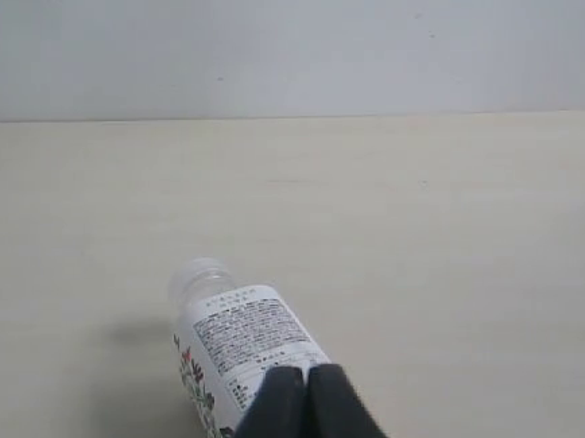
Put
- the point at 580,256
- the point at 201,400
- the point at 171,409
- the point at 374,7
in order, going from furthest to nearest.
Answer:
the point at 374,7 → the point at 580,256 → the point at 171,409 → the point at 201,400

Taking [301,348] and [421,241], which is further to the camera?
[421,241]

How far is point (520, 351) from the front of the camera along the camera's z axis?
0.398 m

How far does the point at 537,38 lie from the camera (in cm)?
64.9

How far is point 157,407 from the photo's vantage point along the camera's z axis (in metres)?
0.366

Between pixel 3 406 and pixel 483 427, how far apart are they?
10.24 inches

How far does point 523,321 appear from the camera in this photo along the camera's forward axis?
0.420m

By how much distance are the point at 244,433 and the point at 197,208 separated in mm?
462

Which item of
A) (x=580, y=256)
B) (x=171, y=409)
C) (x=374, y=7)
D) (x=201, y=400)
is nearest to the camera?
(x=201, y=400)

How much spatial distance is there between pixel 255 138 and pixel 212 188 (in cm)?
10.7

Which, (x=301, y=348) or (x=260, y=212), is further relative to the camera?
(x=260, y=212)

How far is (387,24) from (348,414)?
23.46 inches

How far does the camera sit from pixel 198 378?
0.312 m

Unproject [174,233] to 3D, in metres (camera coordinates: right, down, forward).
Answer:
(-0.091, 0.012, 0.513)

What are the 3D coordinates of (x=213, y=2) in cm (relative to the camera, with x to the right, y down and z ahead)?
(-7.5, -20.5, 63.6)

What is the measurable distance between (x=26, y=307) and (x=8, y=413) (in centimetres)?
9.1

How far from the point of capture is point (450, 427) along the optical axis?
34.9 cm

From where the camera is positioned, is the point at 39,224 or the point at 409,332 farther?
the point at 39,224

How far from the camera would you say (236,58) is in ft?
2.188

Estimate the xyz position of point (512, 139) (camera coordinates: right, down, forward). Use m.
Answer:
(0.214, -0.077, 0.647)

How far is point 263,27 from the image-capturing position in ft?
2.128

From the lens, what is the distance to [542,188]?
564 mm

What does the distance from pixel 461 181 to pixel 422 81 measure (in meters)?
0.148
